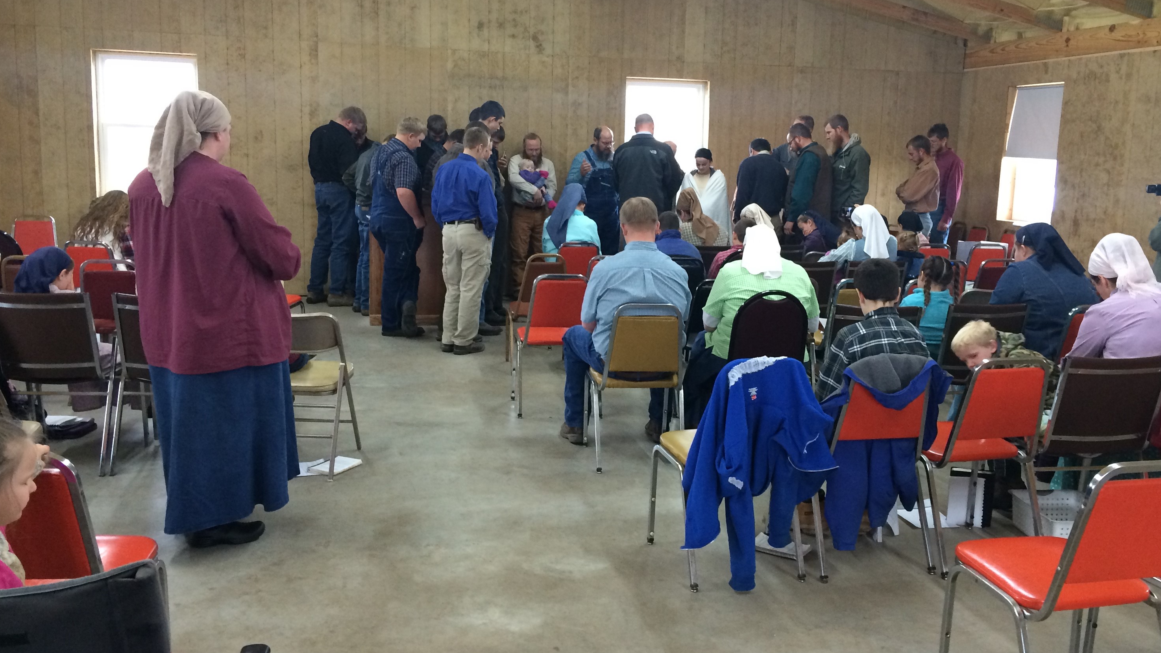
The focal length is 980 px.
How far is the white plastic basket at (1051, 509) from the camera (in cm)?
375.0
